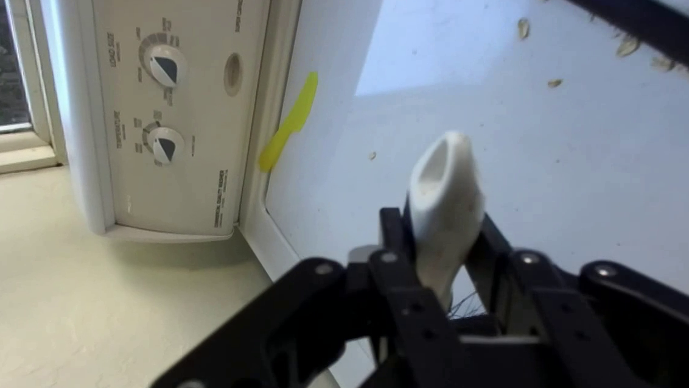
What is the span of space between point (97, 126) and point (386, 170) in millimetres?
316

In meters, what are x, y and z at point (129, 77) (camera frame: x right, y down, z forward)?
(-0.211, -0.115, 0.440)

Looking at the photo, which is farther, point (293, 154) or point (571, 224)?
point (293, 154)

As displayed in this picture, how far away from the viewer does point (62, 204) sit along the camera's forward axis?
669mm

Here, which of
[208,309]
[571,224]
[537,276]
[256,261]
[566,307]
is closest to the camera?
[566,307]

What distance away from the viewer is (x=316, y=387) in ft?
1.769

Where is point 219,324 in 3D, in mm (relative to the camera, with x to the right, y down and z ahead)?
(-164, 171, 591)

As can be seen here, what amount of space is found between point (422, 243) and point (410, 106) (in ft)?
0.616

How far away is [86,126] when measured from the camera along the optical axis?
46.2cm

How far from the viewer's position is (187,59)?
17.19 inches

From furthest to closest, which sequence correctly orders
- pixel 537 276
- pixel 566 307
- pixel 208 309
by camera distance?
pixel 208 309 → pixel 537 276 → pixel 566 307

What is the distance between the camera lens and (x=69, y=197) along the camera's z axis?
26.93 inches

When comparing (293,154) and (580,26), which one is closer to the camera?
(580,26)

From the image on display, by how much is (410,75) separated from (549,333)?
9.94 inches

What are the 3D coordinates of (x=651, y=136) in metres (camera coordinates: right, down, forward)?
(0.144, -0.027, 0.207)

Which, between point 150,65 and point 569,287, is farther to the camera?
point 150,65

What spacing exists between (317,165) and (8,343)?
41.1 centimetres

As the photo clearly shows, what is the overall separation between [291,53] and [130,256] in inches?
15.26

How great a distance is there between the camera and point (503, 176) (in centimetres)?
27.4

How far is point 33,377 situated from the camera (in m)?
0.493

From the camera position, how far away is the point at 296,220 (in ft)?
1.633

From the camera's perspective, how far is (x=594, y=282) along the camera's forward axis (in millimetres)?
116

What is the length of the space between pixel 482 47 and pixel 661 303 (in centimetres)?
19.6
